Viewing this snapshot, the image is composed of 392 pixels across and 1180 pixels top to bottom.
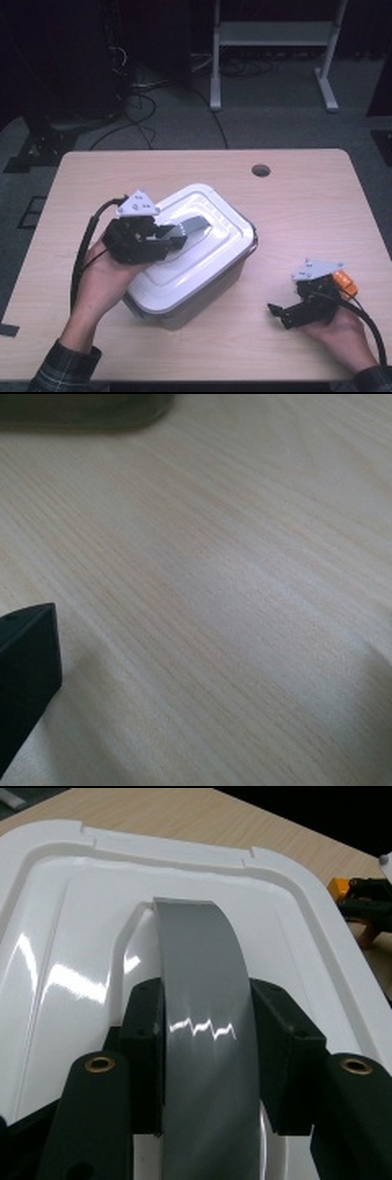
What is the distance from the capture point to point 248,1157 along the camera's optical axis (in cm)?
8.2

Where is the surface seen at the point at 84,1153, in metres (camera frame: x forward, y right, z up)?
(0.048, -0.016, -0.024)

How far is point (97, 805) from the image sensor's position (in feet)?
1.63

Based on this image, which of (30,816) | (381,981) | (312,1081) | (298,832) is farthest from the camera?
(298,832)

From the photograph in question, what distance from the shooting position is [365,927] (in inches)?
14.56

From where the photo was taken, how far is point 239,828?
0.50 m

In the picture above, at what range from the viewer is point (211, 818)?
504mm

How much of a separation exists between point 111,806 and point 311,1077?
0.52 metres

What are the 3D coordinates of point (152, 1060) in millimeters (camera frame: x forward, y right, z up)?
(74, -9, -16)

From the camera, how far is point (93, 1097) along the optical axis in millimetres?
59

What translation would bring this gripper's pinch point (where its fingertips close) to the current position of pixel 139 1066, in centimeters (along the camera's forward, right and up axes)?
(-3.9, -1.5, -1.1)

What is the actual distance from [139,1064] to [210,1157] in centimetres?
2.8

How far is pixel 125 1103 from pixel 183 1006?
0.118ft

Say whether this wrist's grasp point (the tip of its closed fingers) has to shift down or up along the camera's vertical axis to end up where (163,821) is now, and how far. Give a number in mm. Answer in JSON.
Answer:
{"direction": "up", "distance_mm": 233}

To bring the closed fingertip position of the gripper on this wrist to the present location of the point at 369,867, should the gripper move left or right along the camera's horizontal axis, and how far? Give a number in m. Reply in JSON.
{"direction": "right", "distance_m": 0.221}

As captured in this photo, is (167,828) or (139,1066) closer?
(139,1066)

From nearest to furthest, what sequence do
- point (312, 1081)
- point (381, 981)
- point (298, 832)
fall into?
1. point (312, 1081)
2. point (381, 981)
3. point (298, 832)

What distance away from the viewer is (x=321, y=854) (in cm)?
47.9

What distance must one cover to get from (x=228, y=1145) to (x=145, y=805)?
1.729 feet

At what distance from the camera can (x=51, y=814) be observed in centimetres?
46.9

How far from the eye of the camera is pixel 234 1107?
8.4 centimetres

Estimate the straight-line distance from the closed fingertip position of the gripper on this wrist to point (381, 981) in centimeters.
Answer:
30.0

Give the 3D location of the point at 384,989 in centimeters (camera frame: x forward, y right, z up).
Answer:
(34.9, 18.0, -0.5)

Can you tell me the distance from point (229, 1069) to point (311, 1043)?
0.070 feet

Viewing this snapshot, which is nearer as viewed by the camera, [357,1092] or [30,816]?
[357,1092]

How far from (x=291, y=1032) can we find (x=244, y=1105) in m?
0.02
